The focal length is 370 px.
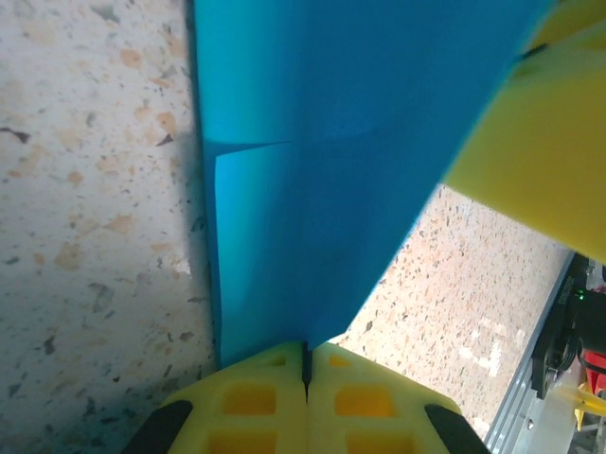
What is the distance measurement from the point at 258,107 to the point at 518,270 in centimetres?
24.7

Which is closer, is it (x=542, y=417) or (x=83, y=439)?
(x=83, y=439)

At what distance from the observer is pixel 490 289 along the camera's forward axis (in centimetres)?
21.8

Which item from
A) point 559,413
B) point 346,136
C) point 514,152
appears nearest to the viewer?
point 514,152

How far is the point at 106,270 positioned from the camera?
6.2 cm

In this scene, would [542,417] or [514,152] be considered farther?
[542,417]

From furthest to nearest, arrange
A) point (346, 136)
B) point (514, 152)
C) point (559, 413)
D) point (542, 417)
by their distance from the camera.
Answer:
1. point (559, 413)
2. point (542, 417)
3. point (346, 136)
4. point (514, 152)

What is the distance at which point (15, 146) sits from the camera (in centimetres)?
5.1

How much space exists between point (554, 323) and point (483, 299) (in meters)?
0.22

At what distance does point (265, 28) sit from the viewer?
2.85 inches

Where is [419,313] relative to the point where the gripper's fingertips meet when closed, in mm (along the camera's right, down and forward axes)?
(47, 2, 59)

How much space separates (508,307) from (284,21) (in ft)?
0.82

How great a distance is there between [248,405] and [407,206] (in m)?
0.05

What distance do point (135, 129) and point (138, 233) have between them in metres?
0.02

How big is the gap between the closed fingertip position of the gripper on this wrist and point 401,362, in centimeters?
6.9

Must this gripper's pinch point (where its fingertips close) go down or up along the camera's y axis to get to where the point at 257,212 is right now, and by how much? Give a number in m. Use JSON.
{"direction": "up", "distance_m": 0.037}

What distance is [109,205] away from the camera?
6.1 cm

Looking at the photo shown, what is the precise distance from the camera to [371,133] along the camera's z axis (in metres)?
0.08

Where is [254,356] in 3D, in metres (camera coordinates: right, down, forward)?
(-0.011, 0.028, 0.080)

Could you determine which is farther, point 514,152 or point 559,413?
point 559,413

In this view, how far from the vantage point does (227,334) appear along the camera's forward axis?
0.08 meters

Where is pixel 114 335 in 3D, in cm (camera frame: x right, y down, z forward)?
(-3.3, 1.9, 6.5)

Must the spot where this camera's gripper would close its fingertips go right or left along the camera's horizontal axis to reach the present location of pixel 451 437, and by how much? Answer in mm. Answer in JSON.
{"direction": "right", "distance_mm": 20}

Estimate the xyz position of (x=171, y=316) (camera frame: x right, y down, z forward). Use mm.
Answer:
(-26, 18, 72)

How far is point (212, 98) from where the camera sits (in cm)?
6.9

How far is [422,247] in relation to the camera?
0.14 m
